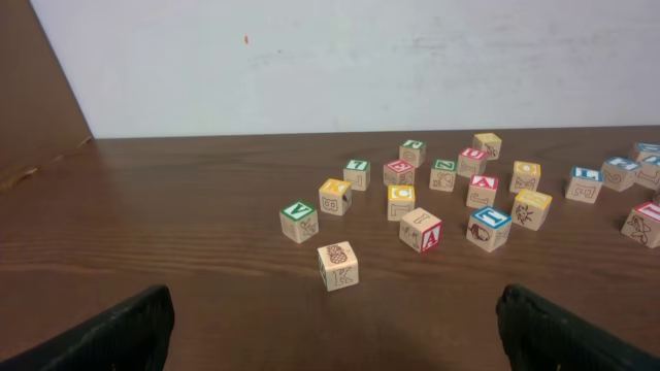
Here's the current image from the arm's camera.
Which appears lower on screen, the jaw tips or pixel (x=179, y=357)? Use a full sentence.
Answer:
In the picture, pixel (x=179, y=357) appears lower than the jaw tips.
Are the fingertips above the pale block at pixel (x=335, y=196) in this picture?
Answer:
No.
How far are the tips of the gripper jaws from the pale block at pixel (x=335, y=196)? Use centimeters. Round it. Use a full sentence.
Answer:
Right now, the pale block at pixel (x=335, y=196) is 29 centimeters from the gripper tips.
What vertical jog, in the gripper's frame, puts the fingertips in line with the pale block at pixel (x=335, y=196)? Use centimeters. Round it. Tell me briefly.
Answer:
Move 11 centimeters down.
